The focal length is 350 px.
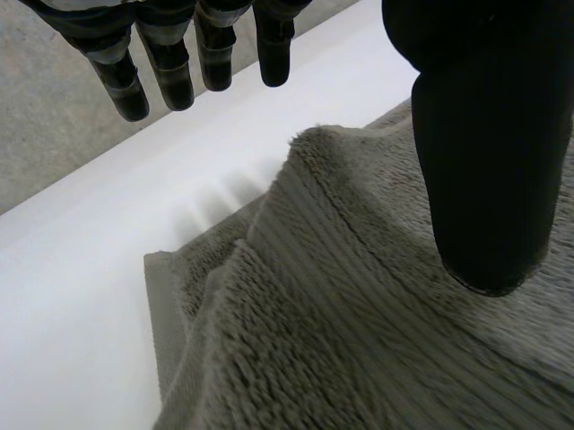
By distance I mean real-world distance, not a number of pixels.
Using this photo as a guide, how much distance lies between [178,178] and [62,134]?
288 mm

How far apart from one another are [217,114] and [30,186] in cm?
30.4

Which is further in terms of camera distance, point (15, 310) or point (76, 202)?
point (76, 202)

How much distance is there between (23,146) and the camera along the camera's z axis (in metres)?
0.48

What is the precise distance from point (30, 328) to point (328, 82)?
0.32 m

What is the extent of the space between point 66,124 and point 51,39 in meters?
0.11

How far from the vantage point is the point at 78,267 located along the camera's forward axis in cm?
27.1

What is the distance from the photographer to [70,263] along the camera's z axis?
0.28 meters

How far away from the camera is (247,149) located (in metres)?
0.31

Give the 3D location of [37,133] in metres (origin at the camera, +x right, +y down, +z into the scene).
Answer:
(-0.344, -0.116, 0.479)

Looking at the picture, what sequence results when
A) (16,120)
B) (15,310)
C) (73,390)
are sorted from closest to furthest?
(73,390) < (15,310) < (16,120)

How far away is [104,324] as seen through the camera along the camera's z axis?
203 millimetres

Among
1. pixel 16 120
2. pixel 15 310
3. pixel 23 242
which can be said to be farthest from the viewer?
pixel 16 120

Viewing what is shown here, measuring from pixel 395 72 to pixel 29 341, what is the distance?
338 millimetres

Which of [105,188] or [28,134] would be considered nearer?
[105,188]

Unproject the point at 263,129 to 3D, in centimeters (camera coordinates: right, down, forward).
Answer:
(-2.3, -8.2, 32.6)

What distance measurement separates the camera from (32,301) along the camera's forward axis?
261mm

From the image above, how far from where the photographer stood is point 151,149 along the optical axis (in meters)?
0.43

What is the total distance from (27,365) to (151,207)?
0.14 meters

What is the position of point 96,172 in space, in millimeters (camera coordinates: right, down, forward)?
(-250, -60, 456)

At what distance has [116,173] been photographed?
41.7cm

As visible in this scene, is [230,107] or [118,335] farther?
[230,107]

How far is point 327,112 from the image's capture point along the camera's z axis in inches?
11.61
